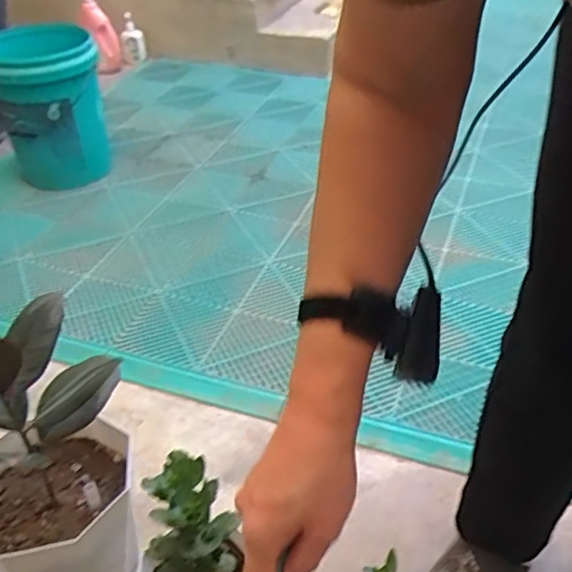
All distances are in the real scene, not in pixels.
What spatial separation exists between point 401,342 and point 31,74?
1539 mm

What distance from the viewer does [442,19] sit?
1.328 feet

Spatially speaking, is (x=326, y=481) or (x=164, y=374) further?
(x=164, y=374)

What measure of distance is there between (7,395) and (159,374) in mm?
565

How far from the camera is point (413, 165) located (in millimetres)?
441

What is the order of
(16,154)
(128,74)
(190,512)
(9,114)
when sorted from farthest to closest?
(128,74), (16,154), (9,114), (190,512)

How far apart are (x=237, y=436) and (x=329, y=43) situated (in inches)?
77.47

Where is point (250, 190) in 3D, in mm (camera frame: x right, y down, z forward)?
(-103, -279, 1844)

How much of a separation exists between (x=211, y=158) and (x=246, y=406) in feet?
3.610

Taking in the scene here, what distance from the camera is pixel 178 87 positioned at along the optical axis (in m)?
2.529

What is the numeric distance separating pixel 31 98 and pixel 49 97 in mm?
57

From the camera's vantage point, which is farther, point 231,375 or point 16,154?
point 16,154

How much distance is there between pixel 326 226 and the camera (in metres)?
0.443

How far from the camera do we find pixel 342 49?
42.2 centimetres

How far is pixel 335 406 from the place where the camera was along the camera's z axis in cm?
40.9

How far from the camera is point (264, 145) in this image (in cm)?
205.1

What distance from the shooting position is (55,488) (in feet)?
2.738

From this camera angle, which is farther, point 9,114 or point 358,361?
point 9,114

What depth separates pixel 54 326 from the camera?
71.2cm

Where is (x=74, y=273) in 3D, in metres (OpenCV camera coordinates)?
(-0.515, -0.029, 1.511)

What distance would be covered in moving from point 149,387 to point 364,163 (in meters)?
0.897

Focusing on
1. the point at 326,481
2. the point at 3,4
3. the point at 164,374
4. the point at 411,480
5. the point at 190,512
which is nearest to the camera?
the point at 326,481

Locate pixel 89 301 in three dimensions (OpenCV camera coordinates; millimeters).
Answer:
(-453, 37, 1427)
